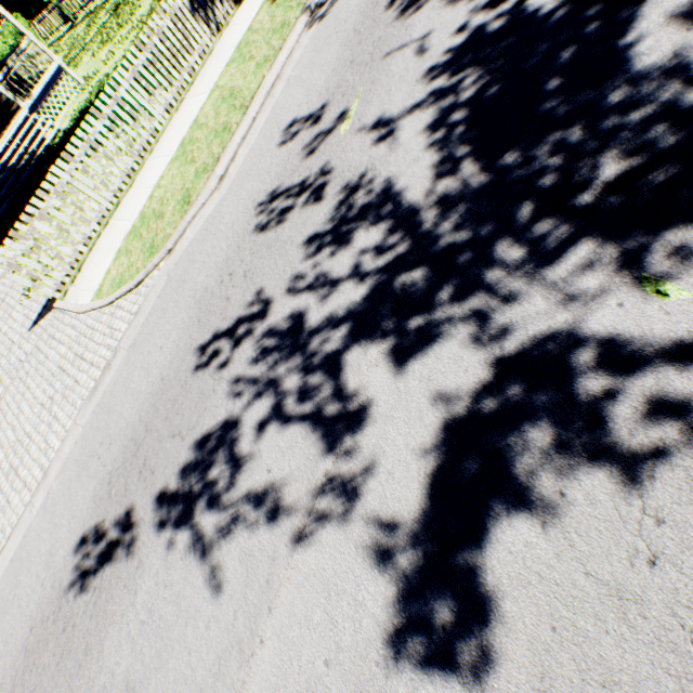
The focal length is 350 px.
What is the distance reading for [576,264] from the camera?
2844 millimetres

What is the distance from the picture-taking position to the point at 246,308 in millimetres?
4609

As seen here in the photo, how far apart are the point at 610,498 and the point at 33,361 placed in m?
9.74

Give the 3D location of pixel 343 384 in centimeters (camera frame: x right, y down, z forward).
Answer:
(-3, 38, 347)

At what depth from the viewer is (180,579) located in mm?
3555

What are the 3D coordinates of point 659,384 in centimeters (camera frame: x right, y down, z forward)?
(210, 26, 232)

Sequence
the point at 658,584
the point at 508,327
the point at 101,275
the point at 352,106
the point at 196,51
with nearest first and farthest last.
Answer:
1. the point at 658,584
2. the point at 508,327
3. the point at 352,106
4. the point at 101,275
5. the point at 196,51

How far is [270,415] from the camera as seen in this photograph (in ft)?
12.4

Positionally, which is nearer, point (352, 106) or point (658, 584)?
point (658, 584)

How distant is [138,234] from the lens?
6871 millimetres

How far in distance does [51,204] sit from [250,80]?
4.86 m

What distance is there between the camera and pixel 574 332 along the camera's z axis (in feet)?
8.76

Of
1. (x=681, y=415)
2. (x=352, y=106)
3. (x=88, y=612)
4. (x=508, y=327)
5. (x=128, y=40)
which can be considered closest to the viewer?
(x=681, y=415)

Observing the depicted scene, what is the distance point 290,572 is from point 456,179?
13.8ft

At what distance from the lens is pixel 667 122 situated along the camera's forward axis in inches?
114

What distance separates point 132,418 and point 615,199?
6078 millimetres

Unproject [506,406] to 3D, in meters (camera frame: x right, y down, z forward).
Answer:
(1.25, 0.47, 2.71)

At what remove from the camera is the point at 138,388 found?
202 inches

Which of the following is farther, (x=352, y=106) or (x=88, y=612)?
(x=352, y=106)

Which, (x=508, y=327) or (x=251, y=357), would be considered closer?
(x=508, y=327)

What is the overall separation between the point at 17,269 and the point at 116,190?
8.70 feet

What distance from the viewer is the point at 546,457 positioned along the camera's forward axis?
8.11 ft

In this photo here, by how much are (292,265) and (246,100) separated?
14.9 ft
